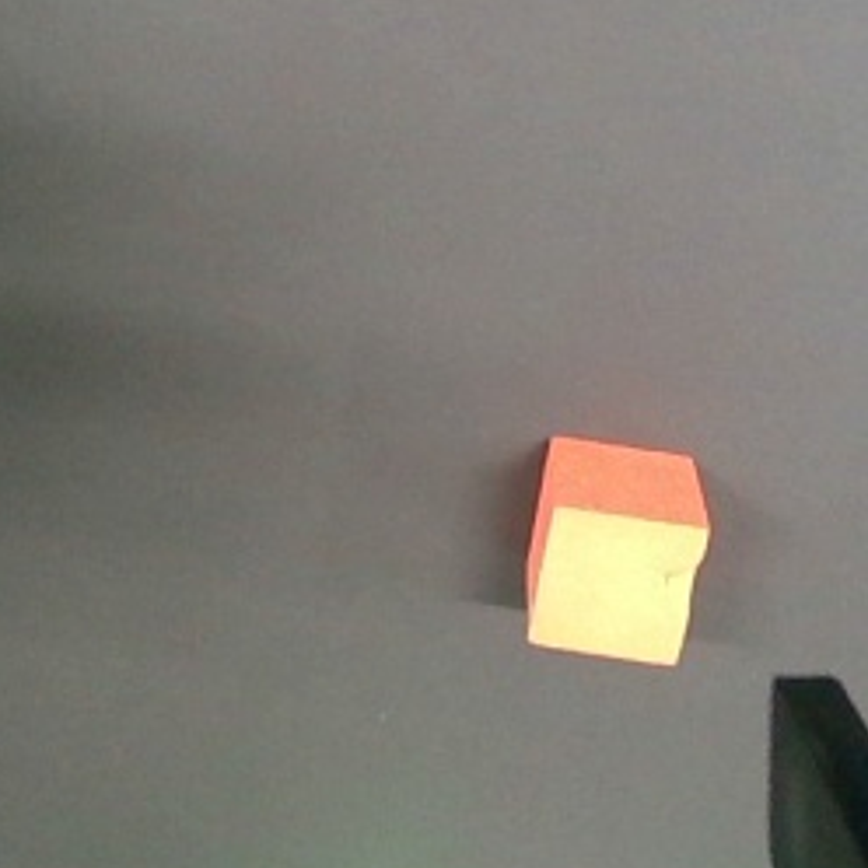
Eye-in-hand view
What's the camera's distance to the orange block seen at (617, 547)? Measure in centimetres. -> About 52.1cm from the camera.
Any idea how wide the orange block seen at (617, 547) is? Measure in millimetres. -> Just about 64mm.
